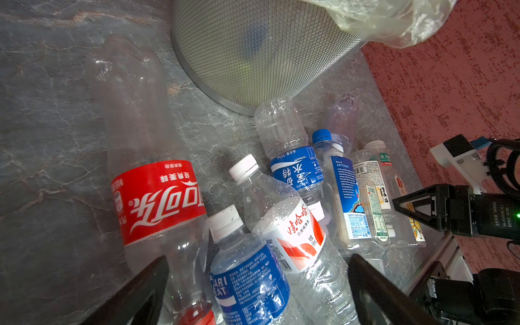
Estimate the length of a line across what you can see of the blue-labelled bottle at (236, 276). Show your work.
Actual size ~ 5.8 cm
Endpoints: (212, 287), (277, 260)
Size in the image = sqrt((277 - 212)**2 + (287 - 260)**2) = 70 px
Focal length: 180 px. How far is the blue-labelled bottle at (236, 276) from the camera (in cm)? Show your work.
Depth = focal length * actual size / size in the image = 180 * 5.8 / 70 = 14.9 cm
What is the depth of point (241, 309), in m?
0.139
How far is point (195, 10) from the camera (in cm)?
19.2
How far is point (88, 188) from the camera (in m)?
0.158
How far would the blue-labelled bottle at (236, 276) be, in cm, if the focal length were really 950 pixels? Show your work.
Depth = focal length * actual size / size in the image = 950 * 5.8 / 70 = 78.7 cm
